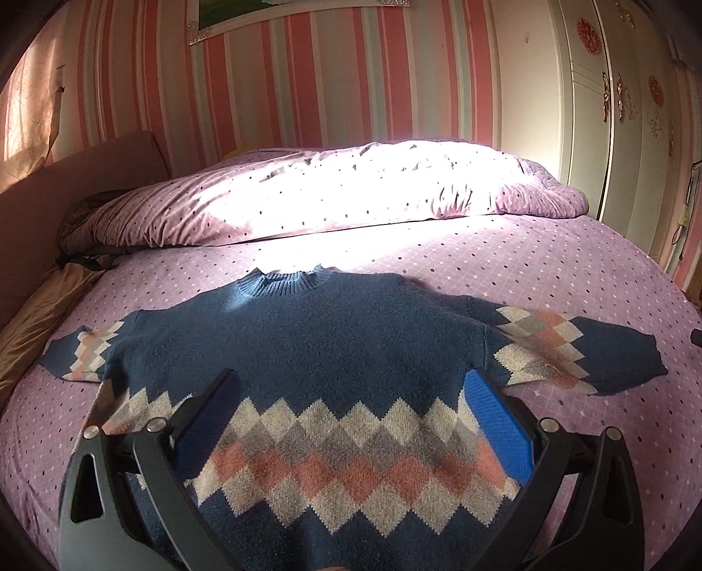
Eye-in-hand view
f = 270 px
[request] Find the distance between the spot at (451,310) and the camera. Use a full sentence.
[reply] From the viewpoint of this photo, the spot at (451,310) is 36.3 centimeters away.
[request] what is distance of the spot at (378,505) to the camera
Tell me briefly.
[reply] The spot at (378,505) sits 17.3 centimeters from the camera.
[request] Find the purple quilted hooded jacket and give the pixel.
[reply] I can't answer that: there isn't a purple quilted hooded jacket in the photo.
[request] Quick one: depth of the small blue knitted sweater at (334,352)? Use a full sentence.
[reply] From where the picture was taken, the small blue knitted sweater at (334,352) is about 33.1 centimeters away.
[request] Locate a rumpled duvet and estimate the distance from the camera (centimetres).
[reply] (334,189), 65.2 centimeters
